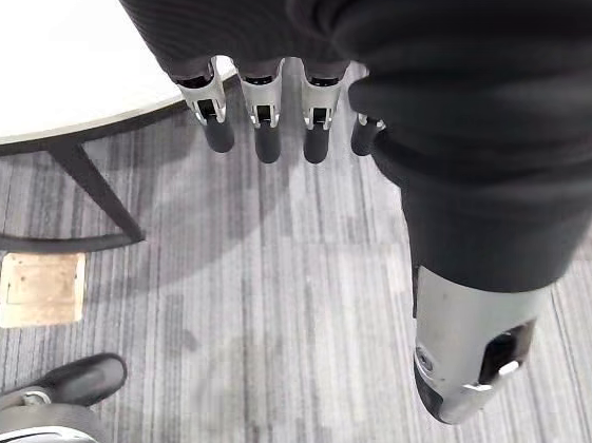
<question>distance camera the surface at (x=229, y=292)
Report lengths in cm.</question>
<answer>55.8 centimetres</answer>
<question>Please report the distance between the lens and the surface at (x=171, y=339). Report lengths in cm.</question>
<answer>52.0 centimetres</answer>
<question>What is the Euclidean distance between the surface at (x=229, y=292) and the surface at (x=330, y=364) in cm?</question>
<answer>22.5 centimetres</answer>
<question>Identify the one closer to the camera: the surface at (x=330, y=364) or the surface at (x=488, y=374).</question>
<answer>the surface at (x=488, y=374)</answer>
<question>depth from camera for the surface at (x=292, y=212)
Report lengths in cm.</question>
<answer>62.2 centimetres</answer>
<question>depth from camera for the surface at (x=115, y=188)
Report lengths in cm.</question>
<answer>55.0 centimetres</answer>
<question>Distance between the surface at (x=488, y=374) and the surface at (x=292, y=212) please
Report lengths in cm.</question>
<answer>53.8 centimetres</answer>
